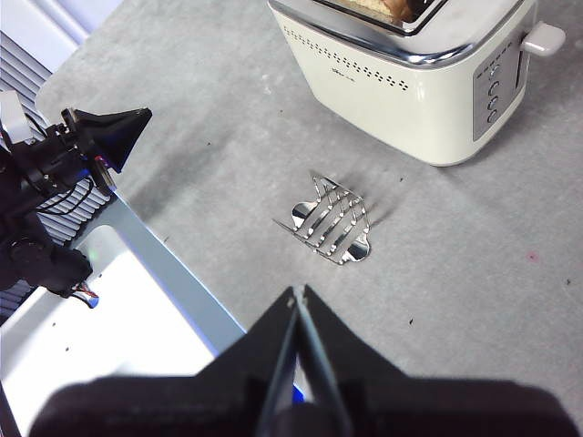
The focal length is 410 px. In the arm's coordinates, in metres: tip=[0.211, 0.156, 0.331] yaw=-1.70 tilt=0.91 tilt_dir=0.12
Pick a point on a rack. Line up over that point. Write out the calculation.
Rack: pixel (332, 223)
Going straight down, the gripper lands at: (396, 403)
Gap right in the image: about -0.054 m
Gap up in the image: about 0.196 m
Image right, in the arm's axes = (cos(yaw), sin(yaw)) = (cos(-1.70), sin(-1.70)) = (-0.129, -0.992)
Image up, in the arm's axes = (-sin(yaw), cos(yaw)) = (0.992, -0.129)
Move = gap right * image right + gap up * image up = -0.054 * (-0.129, -0.992) + 0.196 * (0.992, -0.129) = (0.201, 0.028) m
New position = tip + move = (0.211, 0.156) + (0.201, 0.028) = (0.412, 0.184) m
Distance to move = sqrt(0.201^2 + 0.028^2) = 0.203 m
Lined up before the move (within 0.02 m)? 0.203 >= 0.02, so no
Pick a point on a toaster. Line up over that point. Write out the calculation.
Toaster: pixel (410, 82)
Going straight down, the gripper lands at: (396, 403)
Gap right in the image: about 0.049 m
Gap up in the image: about 0.232 m
Image right, in the arm's axes = (cos(yaw), sin(yaw)) = (cos(-1.70), sin(-1.70)) = (-0.129, -0.992)
Image up, in the arm's axes = (-sin(yaw), cos(yaw)) = (0.992, -0.129)
Move = gap right * image right + gap up * image up = 0.049 * (-0.129, -0.992) + 0.232 * (0.992, -0.129) = (0.224, -0.079) m
New position = tip + move = (0.211, 0.156) + (0.224, -0.079) = (0.435, 0.077) m
Distance to move = sqrt(0.224^2 + (-0.079)^2) = 0.238 m
Lined up before the move (within 0.02 m)? 0.238 >= 0.02, so no
